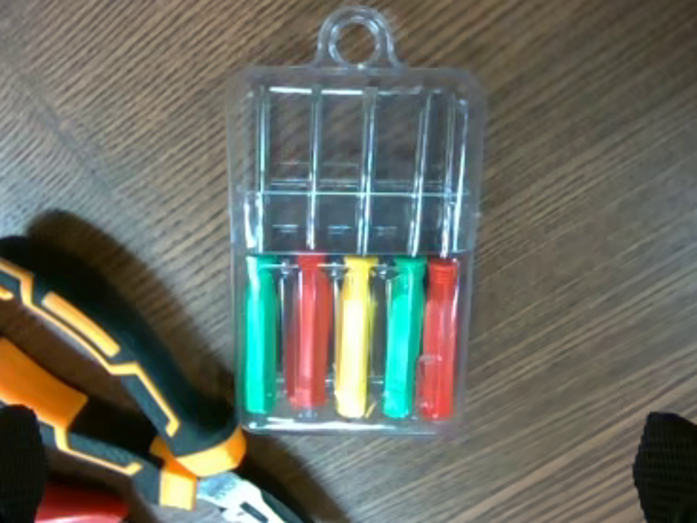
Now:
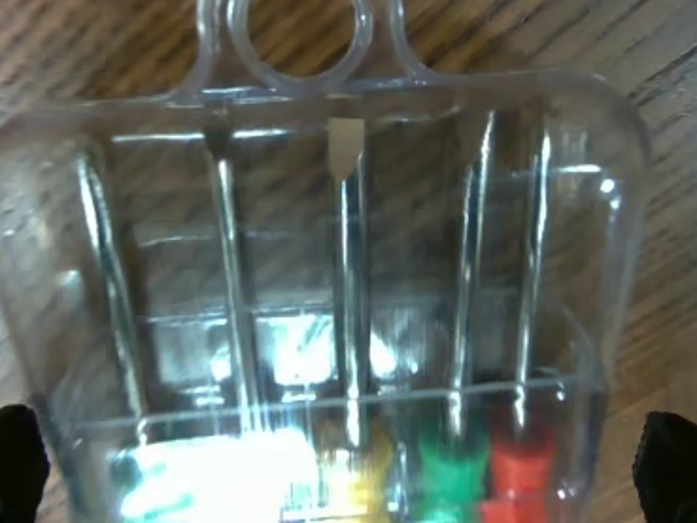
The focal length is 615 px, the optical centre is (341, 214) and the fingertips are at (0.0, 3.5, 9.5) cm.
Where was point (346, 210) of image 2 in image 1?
[370, 132]
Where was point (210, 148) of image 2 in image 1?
[313, 97]
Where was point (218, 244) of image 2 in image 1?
[311, 148]
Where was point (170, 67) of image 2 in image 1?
[301, 61]
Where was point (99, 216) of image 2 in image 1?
[262, 128]
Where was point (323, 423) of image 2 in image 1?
[348, 245]
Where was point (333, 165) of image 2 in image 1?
[366, 108]
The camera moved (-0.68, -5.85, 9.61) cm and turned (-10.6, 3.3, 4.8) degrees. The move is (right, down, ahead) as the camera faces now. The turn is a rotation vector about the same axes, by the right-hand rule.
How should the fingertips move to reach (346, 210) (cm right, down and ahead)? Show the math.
Same point in image 1: (370, 132)
Lens distortion: small
Corrected for the turn = (370, 132) rotated by (10.6, -3.3, -4.8) degrees = (323, 11)
Shift in y = 11 - 210 = -199 px
Pixels from centre = 11 - 214 = -203 px
Depth = (focal length * move down - pixels from centre * move ahead) / shift = (615 * (-5.85) - (-203) * 9.61) / (-199) = (-3597.75 - (-1950.83)) / (-199) = -1646.92 / (-199) = 8.3 cm
Right of the camera = (x - centre x) * depth / focal length = (346 - 341) * 8.3 / 615 = 0.1 cm
Down from the camera = (y - centre y) * depth / focal length = (210 - 214) * 8.3 / 615 = -0.1 cm
Offset = (right, down, depth) - fingertips = (0.1, -0.1, 8.3) - (0.0, 3.5, 9.5) = (0.1, -3.6, -1.2) cm
Between the fingers? no
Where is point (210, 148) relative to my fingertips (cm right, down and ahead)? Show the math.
Same point in image 1: (313, 97)
Lens distortion: small
Corrected for the turn = (313, 97) rotated by (10.6, -3.3, -4.8) degrees = (260, -23)
Shift in y = -23 - 148 = -171 px
Pixels from centre = -23 - 214 = -237 px
Depth = (focal length * move down - pixels from centre * move ahead) / shift = (615 * (-5.85) - (-237) * 9.61) / (-171) = (-3597.75 - (-2277.57)) / (-171) = -1320.18 / (-171) = 7.7 cm
Right of the camera = (x - centre x) * depth / focal length = (210 - 341) * 7.7 / 615 = -1.6 cm
Down from the camera = (y - centre y) * depth / focal length = (148 - 214) * 7.7 / 615 = -0.8 cm
Offset = (right, down, depth) - fingertips = (-1.6, -0.8, 7.7) - (0.0, 3.5, 9.5) = (-1.6, -4.3, -1.8) cm
Between the fingers? no
